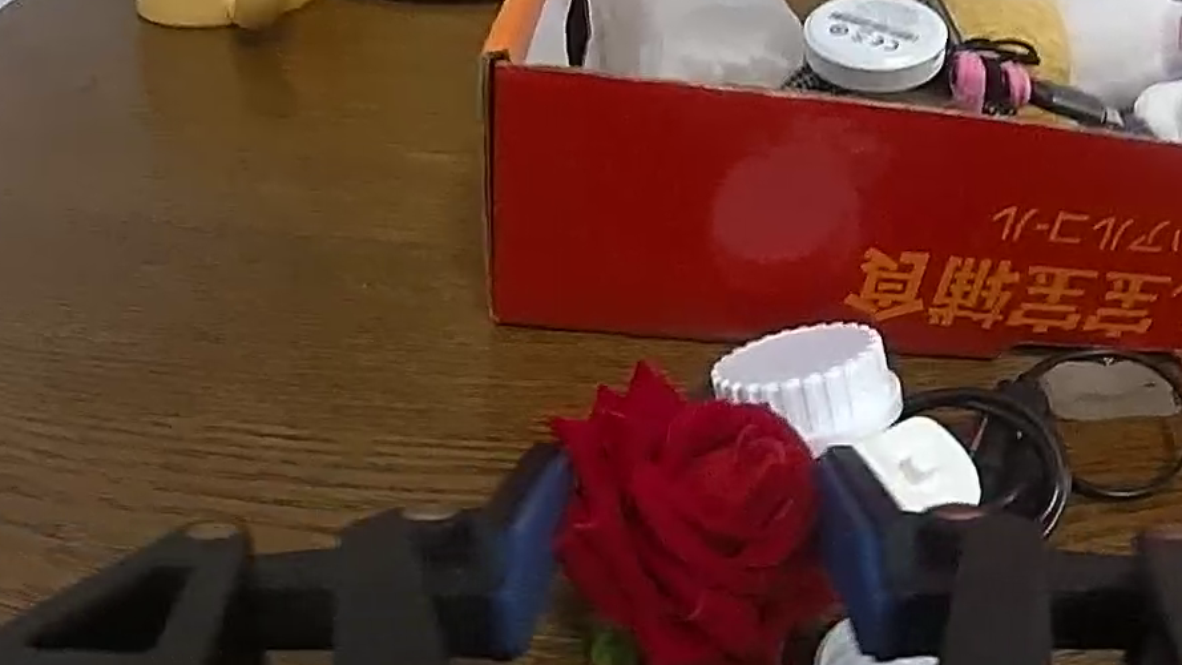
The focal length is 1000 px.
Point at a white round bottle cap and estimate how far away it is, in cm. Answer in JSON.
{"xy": [870, 41], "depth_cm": 26.4}
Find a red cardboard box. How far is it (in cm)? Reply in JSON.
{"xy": [640, 204], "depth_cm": 21.9}
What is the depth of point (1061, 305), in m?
0.236
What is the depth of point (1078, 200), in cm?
21.9
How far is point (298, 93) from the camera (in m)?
0.344
